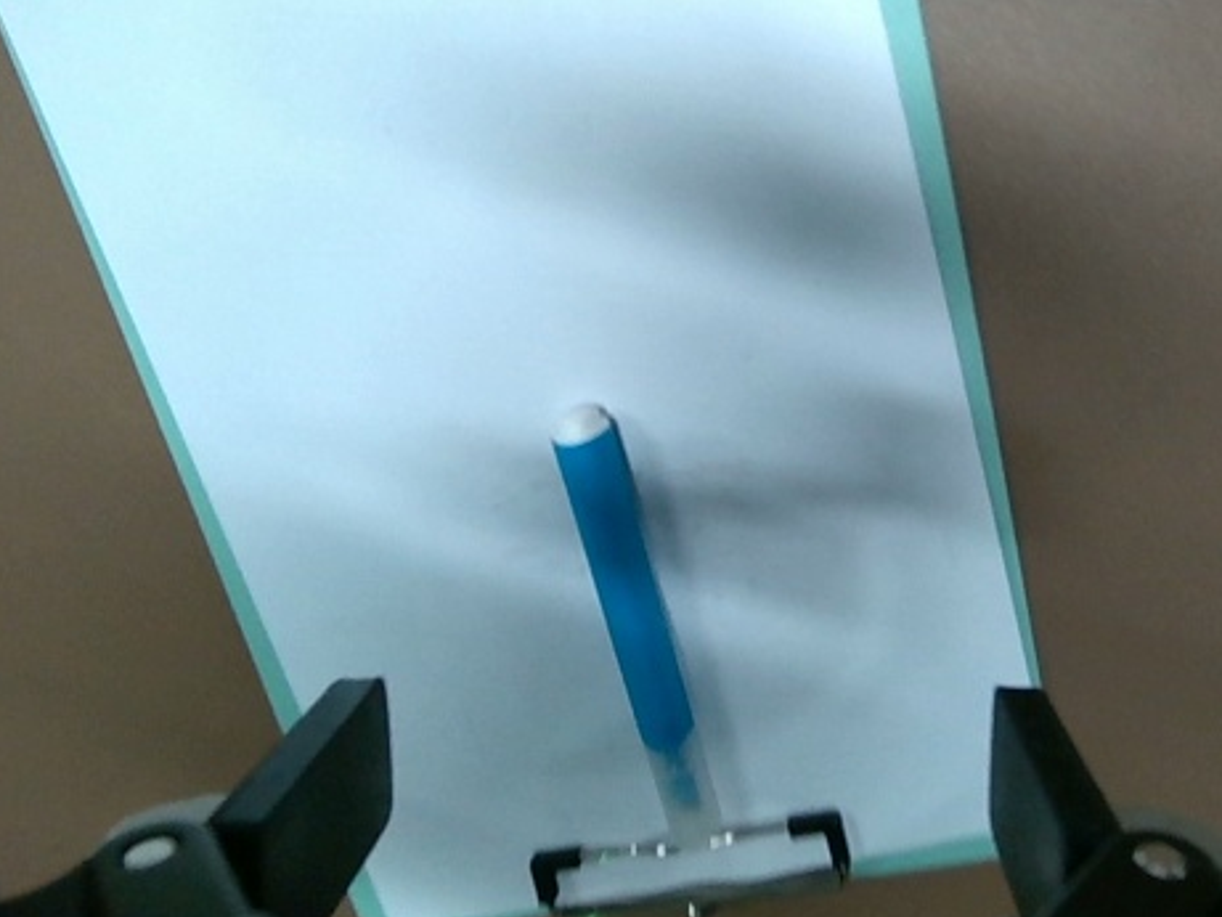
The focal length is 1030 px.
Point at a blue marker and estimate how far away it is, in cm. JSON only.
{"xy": [587, 438], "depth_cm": 26.1}
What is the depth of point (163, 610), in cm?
29.9
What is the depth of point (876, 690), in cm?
28.8
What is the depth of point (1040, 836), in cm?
12.2
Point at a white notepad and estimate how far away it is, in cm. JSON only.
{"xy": [481, 109], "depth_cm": 25.2}
